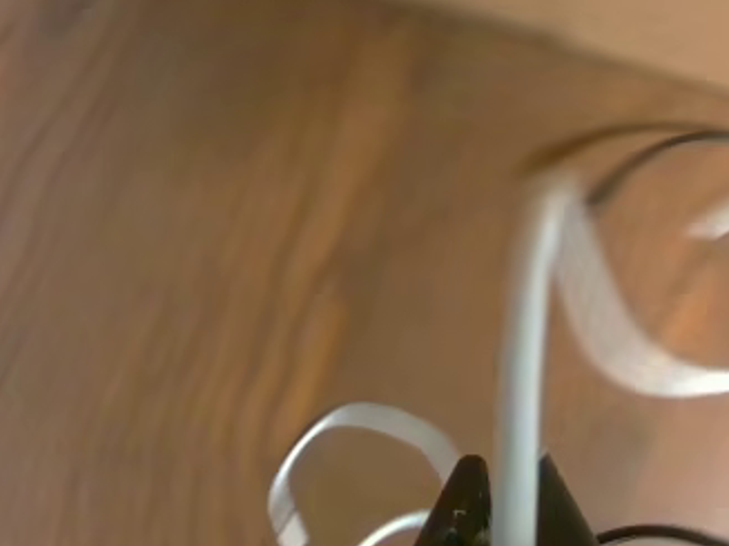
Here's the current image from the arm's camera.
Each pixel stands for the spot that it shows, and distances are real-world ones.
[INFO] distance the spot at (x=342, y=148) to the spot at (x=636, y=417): 22.3 cm
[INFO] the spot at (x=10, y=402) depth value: 48.6 cm
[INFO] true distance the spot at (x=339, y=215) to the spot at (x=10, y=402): 23.9 cm
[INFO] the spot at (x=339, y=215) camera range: 42.5 cm
